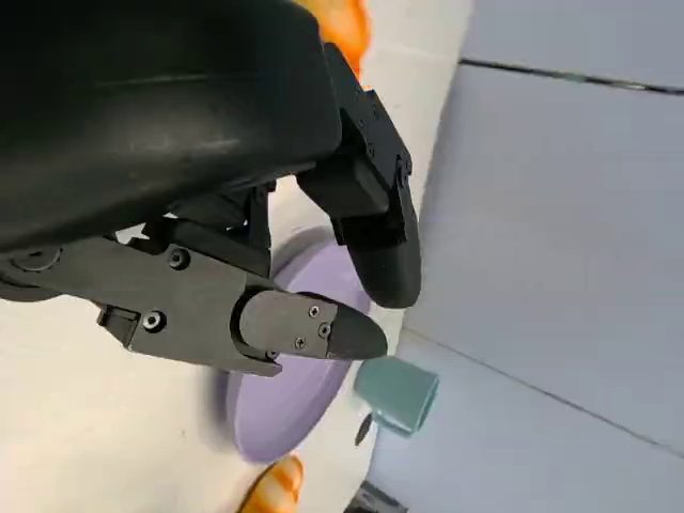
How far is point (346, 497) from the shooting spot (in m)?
0.761

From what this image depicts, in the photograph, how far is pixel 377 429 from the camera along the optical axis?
0.785 m

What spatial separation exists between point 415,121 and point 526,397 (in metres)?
0.405

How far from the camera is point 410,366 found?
55.2cm

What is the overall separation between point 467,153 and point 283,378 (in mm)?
353

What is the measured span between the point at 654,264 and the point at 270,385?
1.368 feet

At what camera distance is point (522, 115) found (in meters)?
0.479

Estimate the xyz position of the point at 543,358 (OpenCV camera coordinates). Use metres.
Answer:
(0.257, 0.133, 0.551)

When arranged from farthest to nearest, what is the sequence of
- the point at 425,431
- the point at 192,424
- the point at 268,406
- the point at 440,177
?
1. the point at 425,431
2. the point at 440,177
3. the point at 268,406
4. the point at 192,424

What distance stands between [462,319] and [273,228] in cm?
39.8

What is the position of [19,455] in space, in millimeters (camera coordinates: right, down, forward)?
(-136, 82, 173)

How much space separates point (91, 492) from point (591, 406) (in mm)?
550

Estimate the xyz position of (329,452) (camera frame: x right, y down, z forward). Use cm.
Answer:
(-2.4, 26.4, 56.7)

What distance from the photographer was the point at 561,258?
499 millimetres

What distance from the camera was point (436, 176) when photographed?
1.836 feet

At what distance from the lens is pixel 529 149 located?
0.485 m

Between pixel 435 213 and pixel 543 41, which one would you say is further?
pixel 435 213

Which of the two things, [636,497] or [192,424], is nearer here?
[192,424]

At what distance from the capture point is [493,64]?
48.4cm

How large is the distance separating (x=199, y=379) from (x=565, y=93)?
455 millimetres

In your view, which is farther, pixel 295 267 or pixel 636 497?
pixel 636 497

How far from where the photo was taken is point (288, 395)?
38.2 centimetres

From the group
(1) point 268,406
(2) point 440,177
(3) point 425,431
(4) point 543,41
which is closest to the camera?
(1) point 268,406
